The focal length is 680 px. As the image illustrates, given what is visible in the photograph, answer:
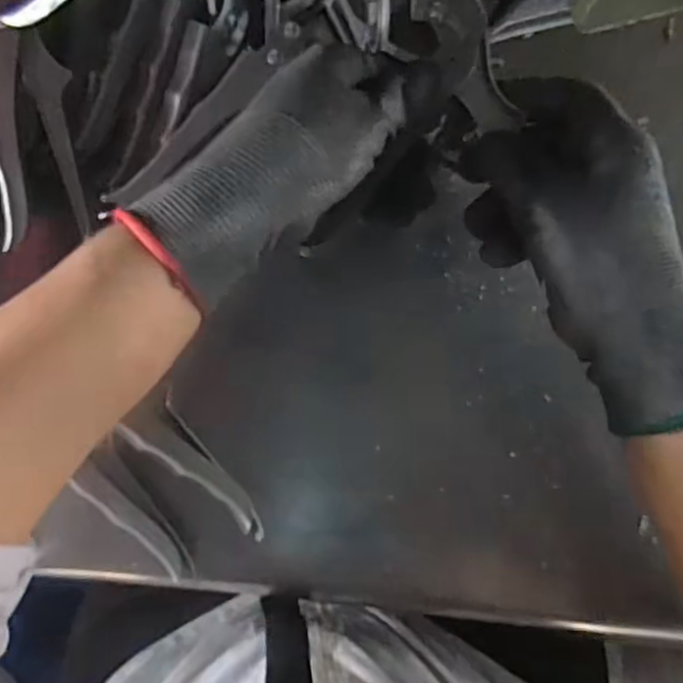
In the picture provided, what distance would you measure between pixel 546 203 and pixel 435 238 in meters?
0.10

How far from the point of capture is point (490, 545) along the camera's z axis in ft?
1.20

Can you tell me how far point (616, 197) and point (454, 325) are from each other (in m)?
0.12

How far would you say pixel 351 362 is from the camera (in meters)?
0.38

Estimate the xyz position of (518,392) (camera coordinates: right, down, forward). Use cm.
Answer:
(9.6, 2.7, 37.5)

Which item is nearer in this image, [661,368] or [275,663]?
[661,368]

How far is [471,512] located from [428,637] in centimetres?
9.0

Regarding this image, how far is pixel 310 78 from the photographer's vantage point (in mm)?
263

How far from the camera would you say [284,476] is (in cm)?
37.7

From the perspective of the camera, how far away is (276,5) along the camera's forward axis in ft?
1.13

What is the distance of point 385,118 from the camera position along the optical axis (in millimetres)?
273

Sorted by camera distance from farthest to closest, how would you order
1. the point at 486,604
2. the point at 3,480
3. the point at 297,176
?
the point at 486,604 > the point at 297,176 > the point at 3,480

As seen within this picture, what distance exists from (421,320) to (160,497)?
168 mm

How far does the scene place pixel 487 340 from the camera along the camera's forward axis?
0.38 metres

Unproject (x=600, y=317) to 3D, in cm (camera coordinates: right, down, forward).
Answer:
(10.2, -1.0, 27.2)

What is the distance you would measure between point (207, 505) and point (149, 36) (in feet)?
0.81

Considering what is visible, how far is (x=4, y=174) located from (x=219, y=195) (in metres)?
0.15

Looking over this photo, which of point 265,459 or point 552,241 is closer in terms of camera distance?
point 552,241

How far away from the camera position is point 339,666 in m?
0.35

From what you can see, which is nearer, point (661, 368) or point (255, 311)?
point (661, 368)

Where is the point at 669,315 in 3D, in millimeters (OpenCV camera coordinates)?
(126, -10, 265)

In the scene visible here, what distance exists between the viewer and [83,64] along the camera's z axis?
364 millimetres

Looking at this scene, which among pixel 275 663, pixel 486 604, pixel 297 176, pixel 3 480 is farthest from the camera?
pixel 486 604
